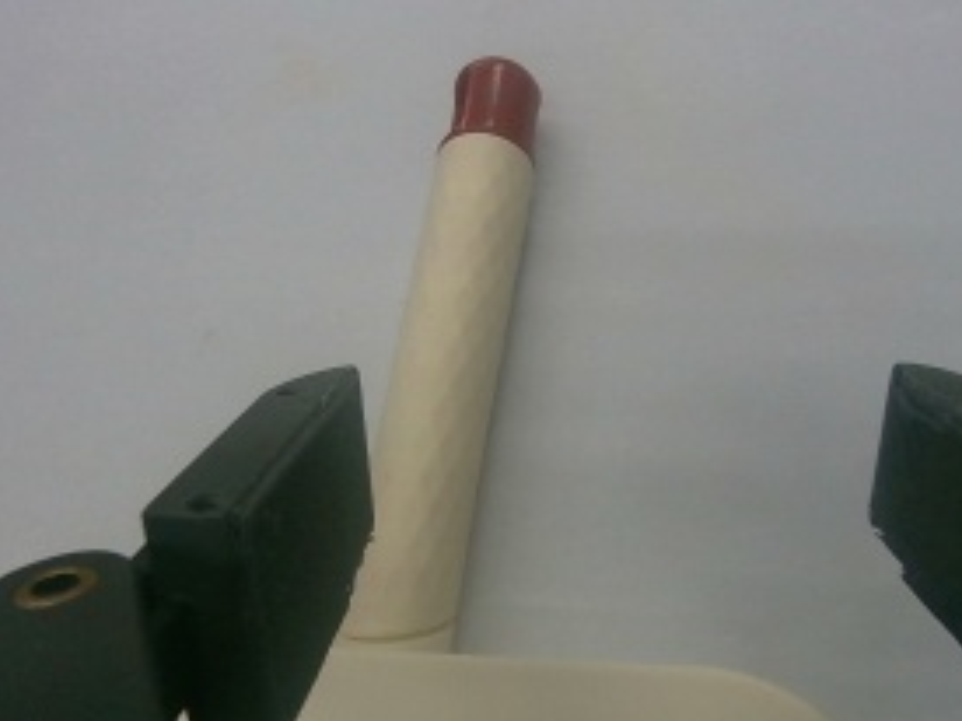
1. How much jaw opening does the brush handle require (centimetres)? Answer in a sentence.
For the brush handle, the width is 2.1 cm.
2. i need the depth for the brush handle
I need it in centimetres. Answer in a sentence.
The depth at the brush handle is 15.8 cm.
